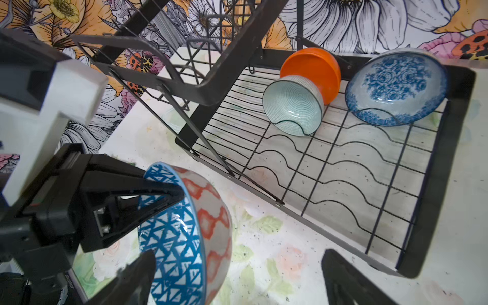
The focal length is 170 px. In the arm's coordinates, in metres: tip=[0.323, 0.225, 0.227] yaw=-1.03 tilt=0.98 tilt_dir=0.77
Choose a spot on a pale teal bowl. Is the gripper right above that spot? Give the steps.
Pale teal bowl: pixel (293, 105)
Where the gripper would land: (281, 256)
Offset right in the image ≈ 0.058 m
Offset up in the image ≈ 0.245 m
Image right, in the arm's axes = (cos(yaw), sin(yaw)) = (cos(-1.03), sin(-1.03)) = (0.515, -0.857)
Image up, in the arm's axes = (-sin(yaw), cos(yaw)) = (0.857, 0.515)
Move = offset right × image right + offset up × image up = 0.058 × (0.515, -0.857) + 0.245 × (0.857, 0.515) = (0.240, 0.076) m
Goal = tip + move = (0.323, 0.225) + (0.240, 0.076) = (0.563, 0.301) m
Distance to move = √(0.240² + 0.076²) = 0.252 m
Lined up (within 0.02 m)? 0.252 ≥ 0.02, so no
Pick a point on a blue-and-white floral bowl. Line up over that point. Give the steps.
Blue-and-white floral bowl: pixel (396, 87)
Where the gripper would land: (281, 256)
Offset right in the image ≈ 0.222 m
Offset up in the image ≈ 0.234 m
Image right, in the arm's axes = (cos(yaw), sin(yaw)) = (cos(-1.03), sin(-1.03)) = (0.515, -0.857)
Image up, in the arm's axes = (-sin(yaw), cos(yaw)) = (0.857, 0.515)
Move = offset right × image right + offset up × image up = 0.222 × (0.515, -0.857) + 0.234 × (0.857, 0.515) = (0.315, -0.070) m
Goal = tip + move = (0.323, 0.225) + (0.315, -0.070) = (0.638, 0.155) m
Distance to move = √(0.315² + (-0.070)²) = 0.323 m
Lined up already (within 0.02 m)? 0.323 ≥ 0.02, so no
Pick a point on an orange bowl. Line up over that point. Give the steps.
Orange bowl: pixel (316, 66)
Where the gripper would land: (281, 256)
Offset right in the image ≈ 0.104 m
Offset up in the image ≈ 0.272 m
Image right, in the arm's axes = (cos(yaw), sin(yaw)) = (cos(-1.03), sin(-1.03)) = (0.515, -0.857)
Image up, in the arm's axes = (-sin(yaw), cos(yaw)) = (0.857, 0.515)
Move = offset right × image right + offset up × image up = 0.104 × (0.515, -0.857) + 0.272 × (0.857, 0.515) = (0.287, 0.051) m
Goal = tip + move = (0.323, 0.225) + (0.287, 0.051) = (0.610, 0.276) m
Distance to move = √(0.287² + 0.051²) = 0.291 m
Lined up already (within 0.02 m)? 0.291 ≥ 0.02, so no
